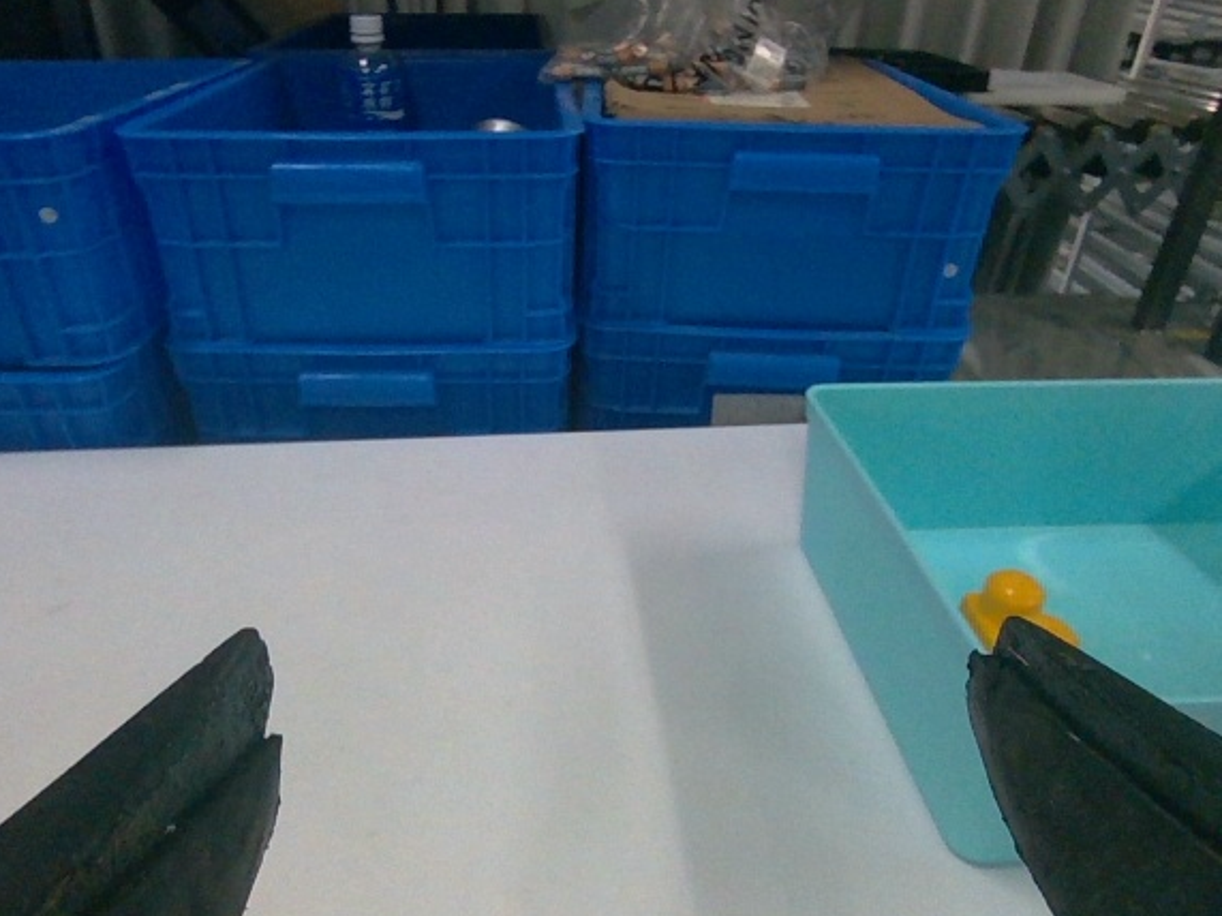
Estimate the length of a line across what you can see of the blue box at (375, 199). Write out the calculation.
Physical size ~ 29.7 cm
Opposite edges: (146, 199), (574, 199)
Size in the image = 574 - 146 = 428 px
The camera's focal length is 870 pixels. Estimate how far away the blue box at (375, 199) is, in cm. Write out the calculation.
Distance from the camera = focal length * physical size / size in the image = 870 * 29.7 / 428 = 60.4 cm
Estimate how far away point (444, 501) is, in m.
0.568
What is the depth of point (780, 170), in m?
0.615
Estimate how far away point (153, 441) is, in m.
0.674
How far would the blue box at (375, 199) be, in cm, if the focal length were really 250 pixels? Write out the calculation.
Distance from the camera = focal length * physical size / size in the image = 250 * 29.7 / 428 = 17.3 cm
